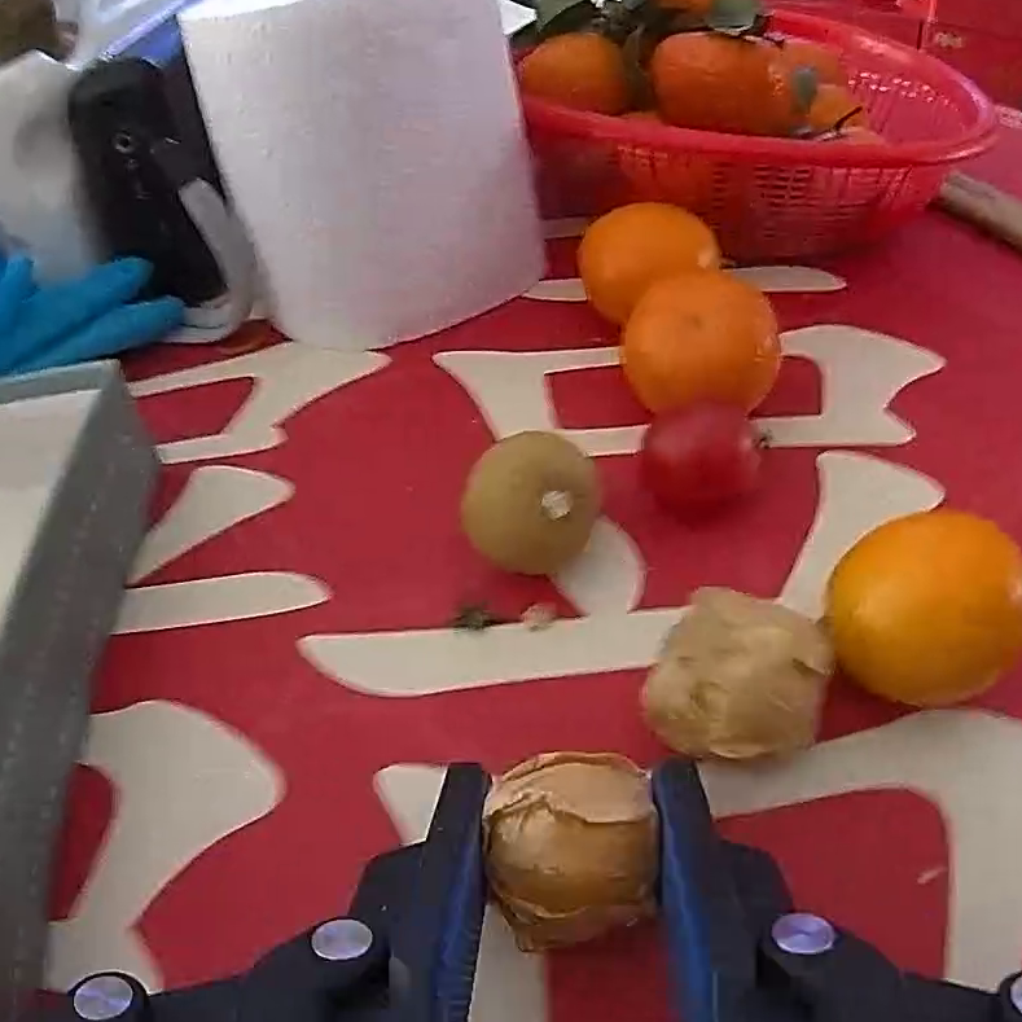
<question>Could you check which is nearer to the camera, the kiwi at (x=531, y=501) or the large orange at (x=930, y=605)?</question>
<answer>The large orange, I think.</answer>
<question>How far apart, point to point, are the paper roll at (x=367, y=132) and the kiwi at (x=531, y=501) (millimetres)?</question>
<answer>About 99 millimetres, straight-line.</answer>
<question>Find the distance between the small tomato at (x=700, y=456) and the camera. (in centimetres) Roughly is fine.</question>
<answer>15 centimetres from the camera.</answer>
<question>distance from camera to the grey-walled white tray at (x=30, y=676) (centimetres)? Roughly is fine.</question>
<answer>I'd estimate 12 centimetres.</answer>
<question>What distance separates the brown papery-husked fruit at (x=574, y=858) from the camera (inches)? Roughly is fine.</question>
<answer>Roughly 4 inches from the viewpoint.</answer>
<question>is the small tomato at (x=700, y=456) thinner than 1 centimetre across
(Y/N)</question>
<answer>N.</answer>
